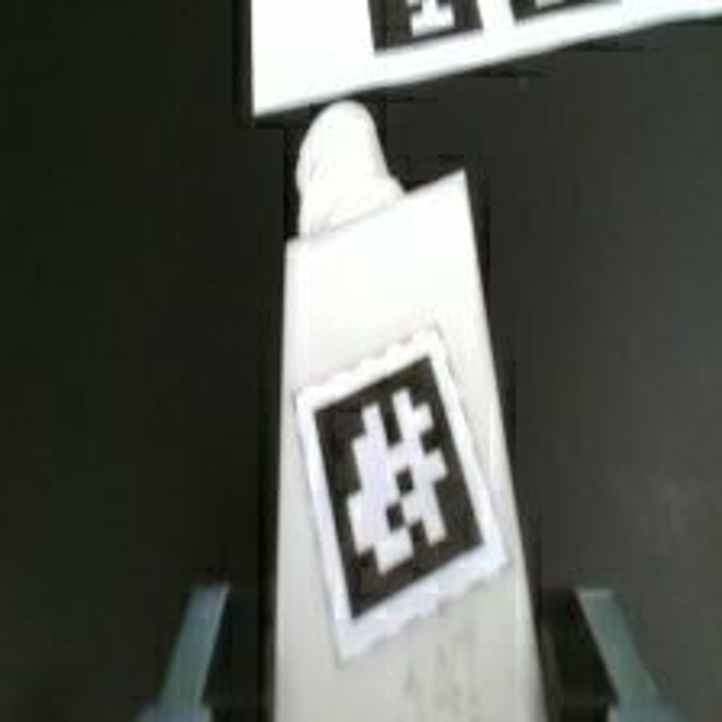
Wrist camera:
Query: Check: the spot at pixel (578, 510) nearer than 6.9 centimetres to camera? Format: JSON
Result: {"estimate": false}
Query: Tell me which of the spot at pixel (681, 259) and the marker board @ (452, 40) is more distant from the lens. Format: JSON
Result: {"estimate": "marker board @ (452, 40)"}
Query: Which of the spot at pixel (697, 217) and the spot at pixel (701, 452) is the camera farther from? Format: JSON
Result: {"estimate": "spot at pixel (697, 217)"}
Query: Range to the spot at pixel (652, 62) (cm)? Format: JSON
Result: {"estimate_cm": 21.5}
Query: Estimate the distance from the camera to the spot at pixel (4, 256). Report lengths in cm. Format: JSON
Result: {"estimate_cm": 19.5}
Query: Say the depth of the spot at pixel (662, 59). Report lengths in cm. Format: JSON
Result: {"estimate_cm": 21.5}
